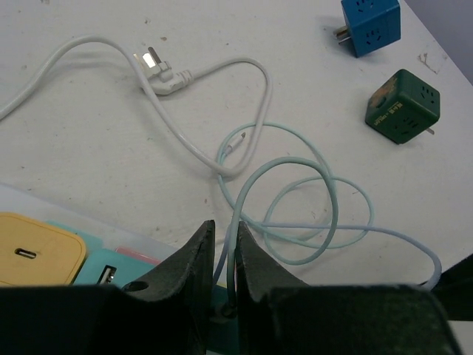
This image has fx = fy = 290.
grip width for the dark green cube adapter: 75 millimetres
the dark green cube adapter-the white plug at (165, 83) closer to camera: the white plug
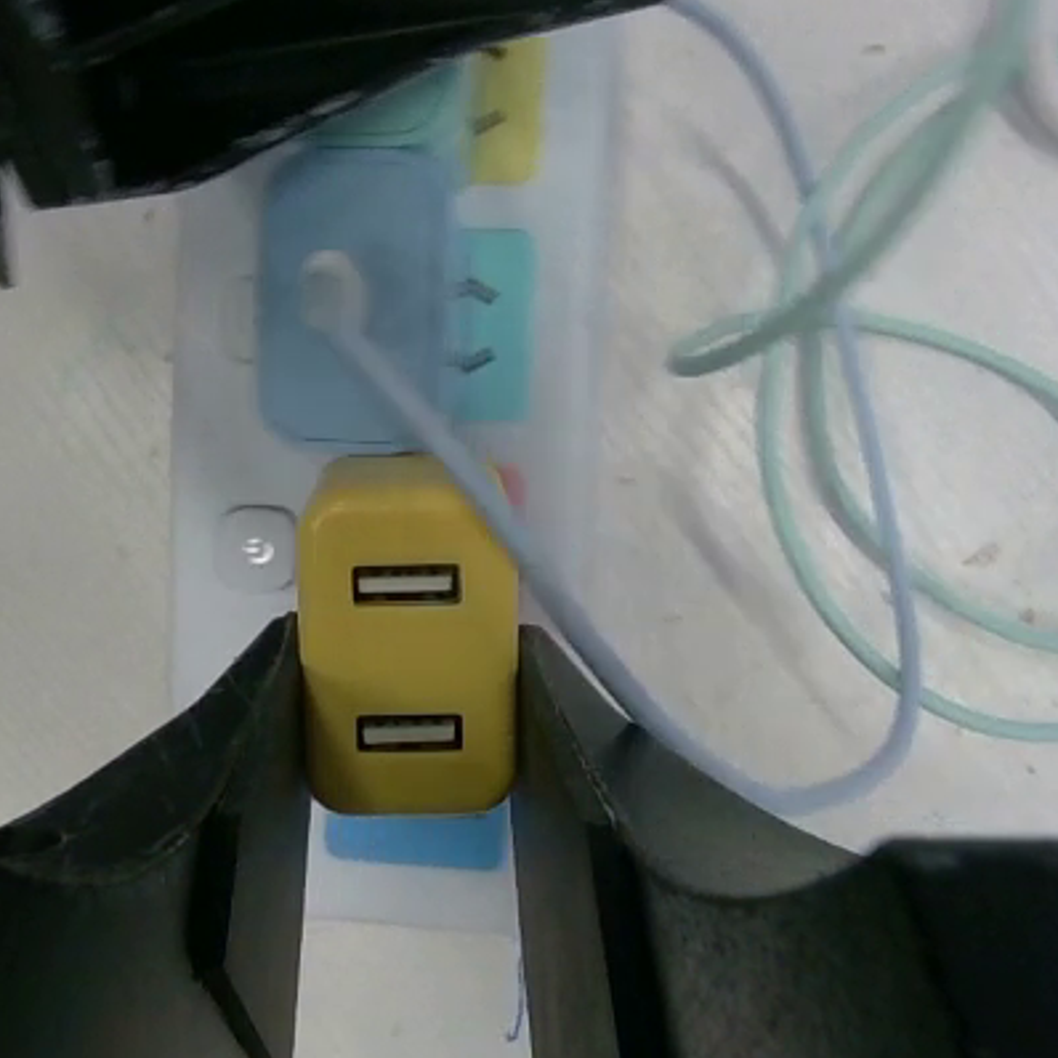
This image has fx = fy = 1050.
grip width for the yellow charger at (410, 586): 26 millimetres
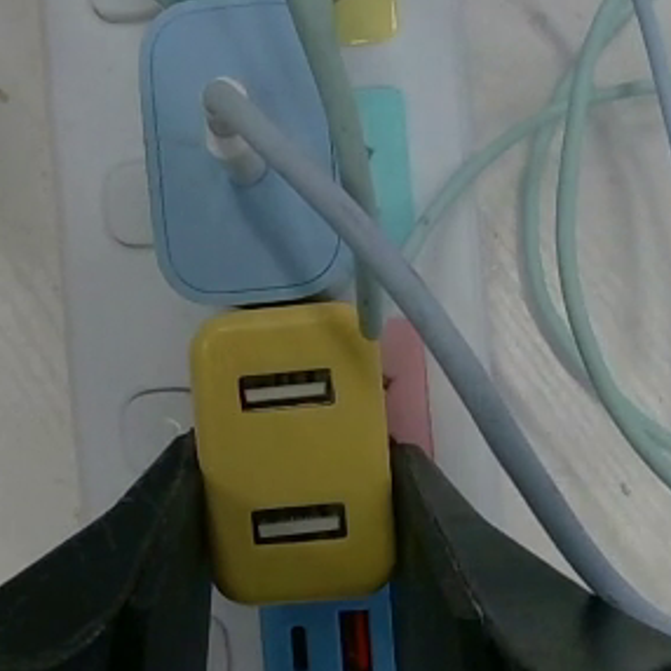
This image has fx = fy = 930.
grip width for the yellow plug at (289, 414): 25 millimetres
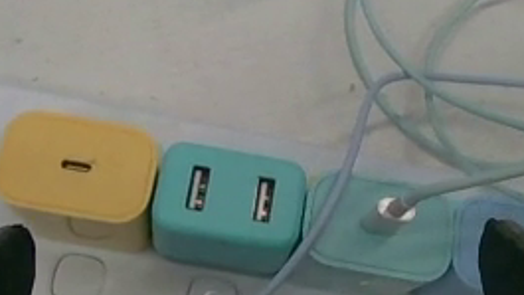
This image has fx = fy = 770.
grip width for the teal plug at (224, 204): 40 millimetres
